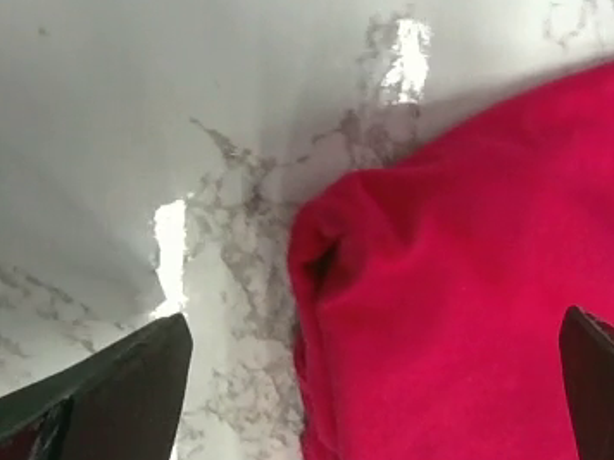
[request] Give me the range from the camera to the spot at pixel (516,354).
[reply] 7.6 inches
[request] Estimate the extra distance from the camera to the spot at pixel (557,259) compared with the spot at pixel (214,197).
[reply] 1.2 inches
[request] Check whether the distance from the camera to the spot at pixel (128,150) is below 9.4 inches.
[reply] Yes
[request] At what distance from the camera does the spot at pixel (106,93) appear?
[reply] 5.3 inches
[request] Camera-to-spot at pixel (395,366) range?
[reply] 6.7 inches
